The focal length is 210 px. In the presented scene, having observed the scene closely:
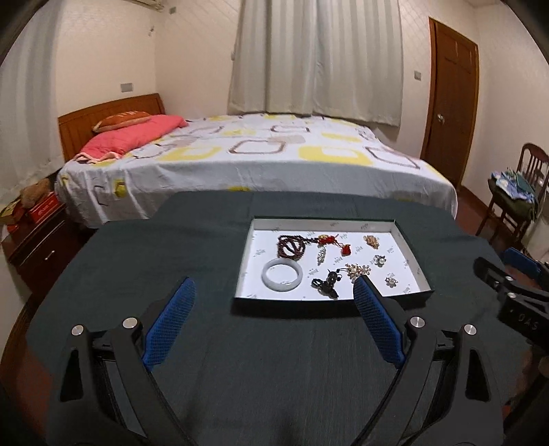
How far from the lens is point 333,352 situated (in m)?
0.24

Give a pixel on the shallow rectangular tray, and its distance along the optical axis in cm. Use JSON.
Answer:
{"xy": [406, 249], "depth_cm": 38.1}

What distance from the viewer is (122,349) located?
1.98 inches

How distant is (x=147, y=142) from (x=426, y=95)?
2.58 m

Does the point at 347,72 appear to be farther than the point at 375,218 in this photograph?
Yes

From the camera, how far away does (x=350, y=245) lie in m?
0.40

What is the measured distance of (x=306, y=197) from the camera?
25.06 inches

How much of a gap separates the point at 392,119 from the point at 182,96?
2164 mm

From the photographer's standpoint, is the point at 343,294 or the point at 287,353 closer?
the point at 287,353

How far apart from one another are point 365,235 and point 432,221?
0.937ft

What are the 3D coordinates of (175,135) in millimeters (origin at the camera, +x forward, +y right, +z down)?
(1242, -679, -588)

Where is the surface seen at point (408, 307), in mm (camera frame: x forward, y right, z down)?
(285, 227, 145)

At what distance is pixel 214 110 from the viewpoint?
6.193ft

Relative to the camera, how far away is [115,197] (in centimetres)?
75.0

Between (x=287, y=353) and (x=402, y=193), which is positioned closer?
(x=287, y=353)

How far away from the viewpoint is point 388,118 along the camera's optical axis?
5.496 ft

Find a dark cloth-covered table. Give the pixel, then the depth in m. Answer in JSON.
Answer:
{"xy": [171, 247], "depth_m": 0.411}

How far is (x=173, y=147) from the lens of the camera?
3.039ft

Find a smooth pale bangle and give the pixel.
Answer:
(281, 274)

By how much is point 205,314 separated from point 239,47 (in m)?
2.12
